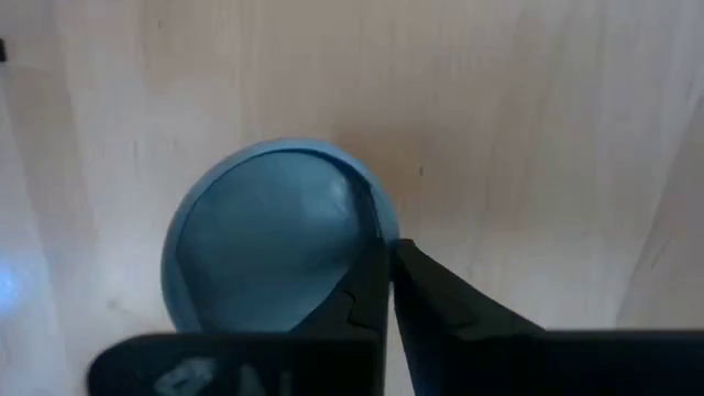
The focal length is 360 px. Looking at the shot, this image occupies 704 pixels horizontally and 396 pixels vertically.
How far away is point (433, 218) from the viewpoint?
0.125 meters

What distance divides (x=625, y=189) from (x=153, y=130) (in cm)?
17.8

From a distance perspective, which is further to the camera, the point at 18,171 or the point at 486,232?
the point at 18,171

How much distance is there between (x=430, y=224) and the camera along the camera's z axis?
0.413ft

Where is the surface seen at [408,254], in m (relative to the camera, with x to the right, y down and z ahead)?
(0.015, 0.015, 0.090)

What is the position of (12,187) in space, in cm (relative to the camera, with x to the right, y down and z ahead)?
(-19.7, -0.5, 20.5)

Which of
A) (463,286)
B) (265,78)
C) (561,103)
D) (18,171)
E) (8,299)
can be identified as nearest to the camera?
(463,286)

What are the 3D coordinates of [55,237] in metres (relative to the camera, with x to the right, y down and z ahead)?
(-0.172, 0.024, 0.205)

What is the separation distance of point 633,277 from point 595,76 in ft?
0.205

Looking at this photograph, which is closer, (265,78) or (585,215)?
(585,215)

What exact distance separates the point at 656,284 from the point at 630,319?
14 millimetres

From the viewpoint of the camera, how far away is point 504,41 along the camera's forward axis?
103mm

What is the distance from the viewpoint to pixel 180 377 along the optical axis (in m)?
0.035

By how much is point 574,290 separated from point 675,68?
0.228 feet

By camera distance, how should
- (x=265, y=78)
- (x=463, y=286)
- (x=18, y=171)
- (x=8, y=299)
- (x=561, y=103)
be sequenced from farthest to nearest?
(x=8, y=299) > (x=18, y=171) > (x=265, y=78) > (x=561, y=103) > (x=463, y=286)

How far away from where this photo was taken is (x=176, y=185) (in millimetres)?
161

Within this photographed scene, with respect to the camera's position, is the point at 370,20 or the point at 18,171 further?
the point at 18,171

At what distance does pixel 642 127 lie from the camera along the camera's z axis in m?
0.097

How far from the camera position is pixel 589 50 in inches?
3.80

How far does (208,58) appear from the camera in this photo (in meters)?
0.137

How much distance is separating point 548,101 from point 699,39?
0.115 ft

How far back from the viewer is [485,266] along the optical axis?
0.123 m

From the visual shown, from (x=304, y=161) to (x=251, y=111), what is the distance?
4.5cm
